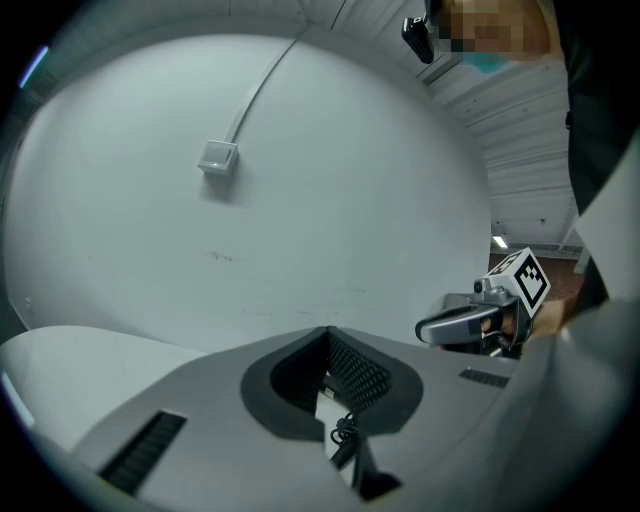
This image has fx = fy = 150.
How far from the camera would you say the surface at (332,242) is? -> 0.47 m
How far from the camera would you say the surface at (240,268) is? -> 0.39 m
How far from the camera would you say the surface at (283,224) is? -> 0.42 m
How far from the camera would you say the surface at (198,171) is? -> 0.33 m
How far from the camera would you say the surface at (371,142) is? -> 0.50 m
